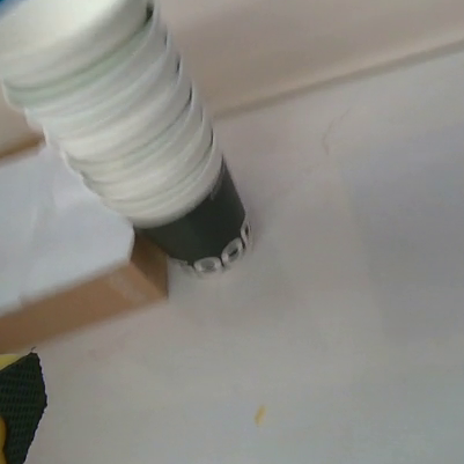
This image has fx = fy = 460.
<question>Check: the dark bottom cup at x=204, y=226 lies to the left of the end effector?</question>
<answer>yes</answer>
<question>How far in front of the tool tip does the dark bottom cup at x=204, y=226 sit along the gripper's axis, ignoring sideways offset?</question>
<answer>19.5 cm</answer>
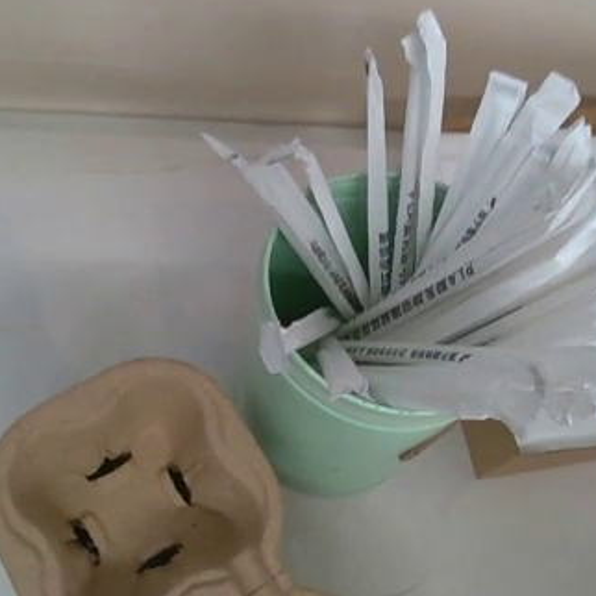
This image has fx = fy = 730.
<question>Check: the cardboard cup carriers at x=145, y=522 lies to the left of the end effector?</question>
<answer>yes</answer>
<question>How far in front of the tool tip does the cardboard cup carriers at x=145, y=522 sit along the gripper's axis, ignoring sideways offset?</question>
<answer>16.8 cm</answer>
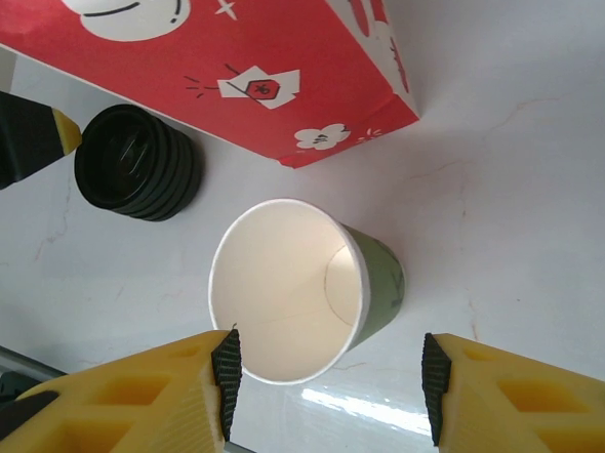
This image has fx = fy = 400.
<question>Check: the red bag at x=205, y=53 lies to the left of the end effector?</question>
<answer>yes</answer>
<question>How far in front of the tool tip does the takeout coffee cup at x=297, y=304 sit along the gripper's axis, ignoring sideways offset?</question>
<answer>13.9 cm</answer>
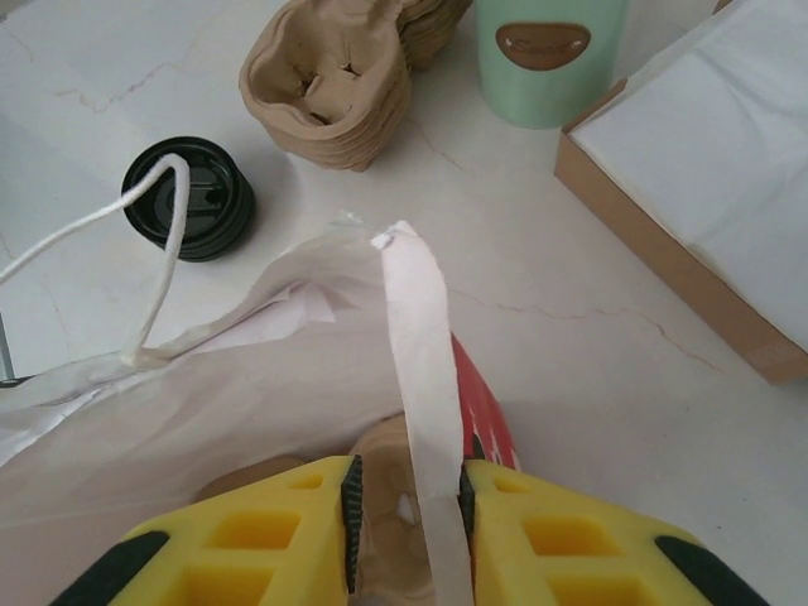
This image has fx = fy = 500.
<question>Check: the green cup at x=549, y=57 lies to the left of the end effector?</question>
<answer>no</answer>
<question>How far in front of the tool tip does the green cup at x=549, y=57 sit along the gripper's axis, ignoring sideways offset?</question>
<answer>29.2 cm</answer>
